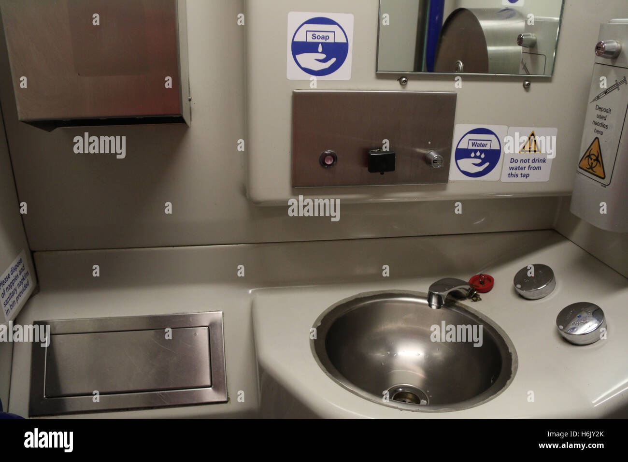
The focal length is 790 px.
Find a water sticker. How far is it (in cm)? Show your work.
Pixel: (477, 152)
Edge pixels: (462, 179), (492, 125)
Size in pixels = sqrt((492 - 462)^2 + (179 - 125)^2) = 62 px
Actual size ≈ 8.8 cm
Distance from the camera = focal length * actual size / size in pixels = 790 * 8.8 / 62 = 112.1 cm
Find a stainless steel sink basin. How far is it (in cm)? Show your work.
Pixel: (414, 351)
Edge pixels: (316, 336), (516, 368)
Size in pixels = sqrt((516 - 316)^2 + (368 - 336)^2) = 203 px
Actual size ≈ 31.1 cm
Distance from the camera = focal length * actual size / size in pixels = 790 * 31.1 / 203 = 121.0 cm
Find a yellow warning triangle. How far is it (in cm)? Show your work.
Pixel: (593, 160)
Edge pixels: (594, 175), (595, 137)
Size in pixels = sqrt((595 - 594)^2 + (175 - 137)^2) = 38 px
Actual size ≈ 5.4 cm
Distance from the camera = focal length * actual size / size in pixels = 790 * 5.4 / 38 = 112.3 cm
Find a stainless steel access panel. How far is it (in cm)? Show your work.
Pixel: (129, 364)
Edge pixels: (31, 375), (223, 353)
Size in pixels = sqrt((223 - 31)^2 + (375 - 353)^2) = 193 px
Actual size ≈ 28.7 cm
Distance from the camera = focal length * actual size / size in pixels = 790 * 28.7 / 193 = 117.5 cm
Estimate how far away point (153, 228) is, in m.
1.22
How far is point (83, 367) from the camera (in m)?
1.16
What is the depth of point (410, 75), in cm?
107.6
